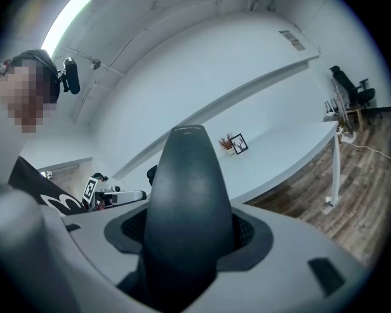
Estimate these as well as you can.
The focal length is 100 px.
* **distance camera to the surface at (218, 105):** 1.25 m
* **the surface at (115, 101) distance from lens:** 1.35 m
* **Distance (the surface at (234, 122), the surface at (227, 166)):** 0.70 m
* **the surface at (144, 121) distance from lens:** 1.33 m
